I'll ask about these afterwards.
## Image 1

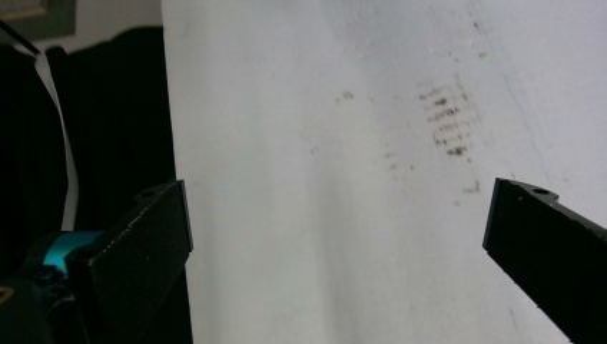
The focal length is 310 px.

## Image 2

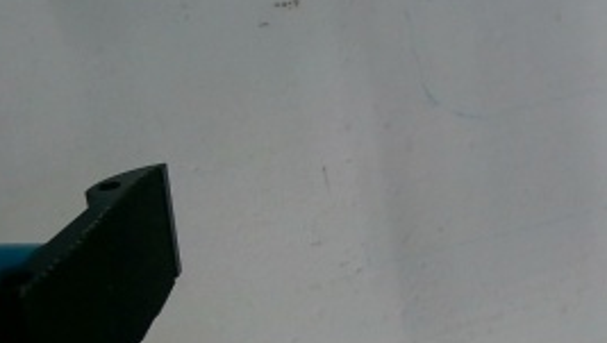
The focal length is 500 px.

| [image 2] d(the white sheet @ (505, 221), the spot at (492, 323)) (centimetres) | 6.8 |
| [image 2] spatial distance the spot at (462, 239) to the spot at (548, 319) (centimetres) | 8.0 |
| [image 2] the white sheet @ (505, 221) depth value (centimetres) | 28.4 |
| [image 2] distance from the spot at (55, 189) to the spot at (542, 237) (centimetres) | 28.2 |
